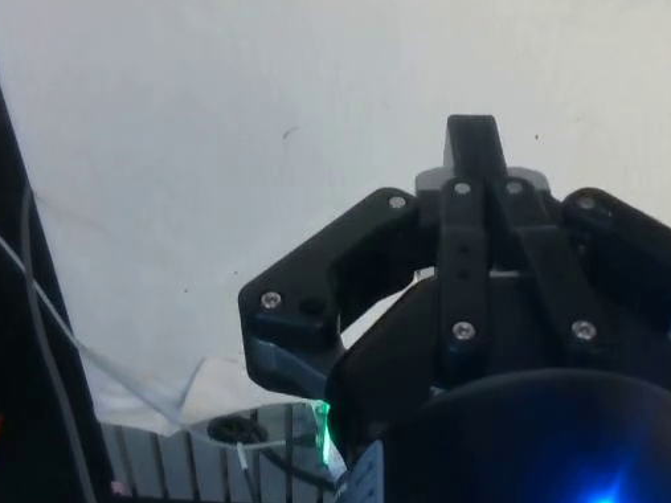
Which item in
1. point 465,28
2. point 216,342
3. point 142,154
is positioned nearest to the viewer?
point 465,28

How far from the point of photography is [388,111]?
637 millimetres

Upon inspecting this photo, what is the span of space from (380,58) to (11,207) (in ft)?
1.227

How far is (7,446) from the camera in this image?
112.9 cm

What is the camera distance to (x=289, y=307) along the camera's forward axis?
15.4 cm

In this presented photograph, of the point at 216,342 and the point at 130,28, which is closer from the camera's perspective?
the point at 130,28

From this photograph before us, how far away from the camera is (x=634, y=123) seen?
62.4 cm

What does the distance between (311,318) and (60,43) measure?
21.32 inches

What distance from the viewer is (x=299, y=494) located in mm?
1027

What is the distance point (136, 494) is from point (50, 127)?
0.582m

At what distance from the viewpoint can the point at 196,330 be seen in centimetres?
84.6

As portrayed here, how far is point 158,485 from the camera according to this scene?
1.057 meters

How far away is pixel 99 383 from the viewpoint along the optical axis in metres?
0.922

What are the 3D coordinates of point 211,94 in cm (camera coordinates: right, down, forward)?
(-9.8, -12.4, 64.2)

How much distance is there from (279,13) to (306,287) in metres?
0.468

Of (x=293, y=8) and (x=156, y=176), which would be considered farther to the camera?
(x=156, y=176)

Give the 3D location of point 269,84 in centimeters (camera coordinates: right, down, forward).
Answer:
(-5.1, -13.0, 63.1)

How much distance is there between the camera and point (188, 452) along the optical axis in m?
0.999

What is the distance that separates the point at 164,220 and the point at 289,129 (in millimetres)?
161

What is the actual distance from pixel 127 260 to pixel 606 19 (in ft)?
1.568

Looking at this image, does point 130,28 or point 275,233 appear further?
point 275,233

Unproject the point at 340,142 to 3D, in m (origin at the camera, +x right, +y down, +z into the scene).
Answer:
(0.004, -0.090, 0.662)

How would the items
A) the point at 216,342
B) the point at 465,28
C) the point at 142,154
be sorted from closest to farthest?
the point at 465,28 < the point at 142,154 < the point at 216,342
